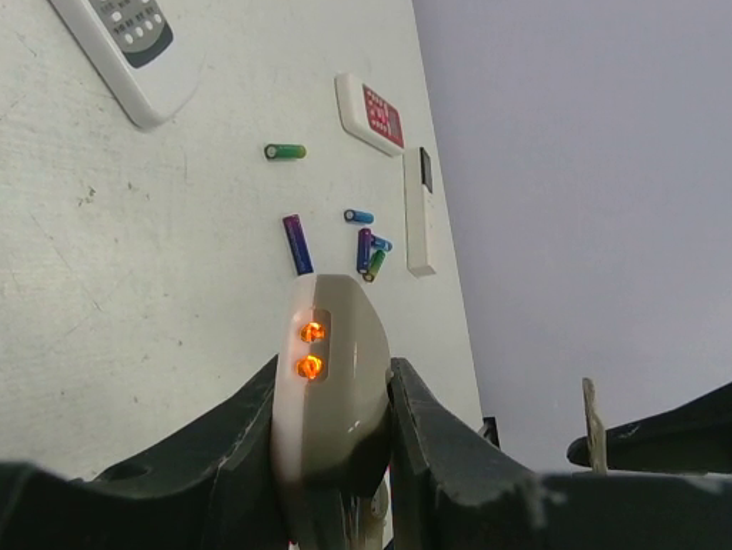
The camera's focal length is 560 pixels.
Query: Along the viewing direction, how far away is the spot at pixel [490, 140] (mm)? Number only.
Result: 823
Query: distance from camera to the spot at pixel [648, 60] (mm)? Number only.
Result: 739
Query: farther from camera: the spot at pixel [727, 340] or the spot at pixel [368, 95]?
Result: spot at pixel [727, 340]
